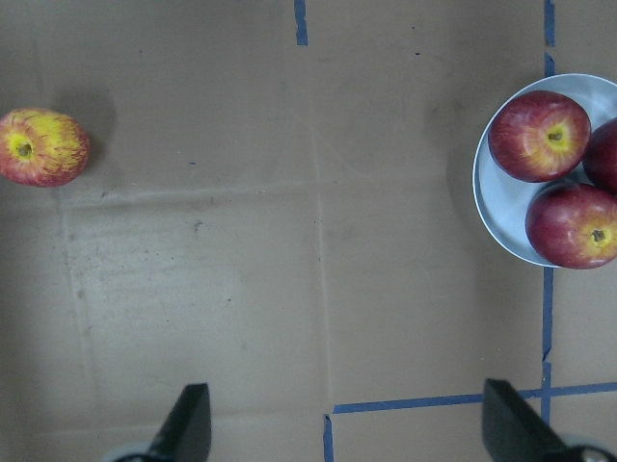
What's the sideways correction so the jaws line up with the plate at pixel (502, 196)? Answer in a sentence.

To line the gripper up with the plate, it needs to move 17.7 centimeters to the right.

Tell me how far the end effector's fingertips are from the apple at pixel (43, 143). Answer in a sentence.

The gap between the jaw tips and the apple at pixel (43, 143) is about 34.0 centimeters.

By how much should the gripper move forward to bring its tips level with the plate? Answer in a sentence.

In the pointing direction, the distance still to close between the jaws and the plate is 28.7 centimeters.

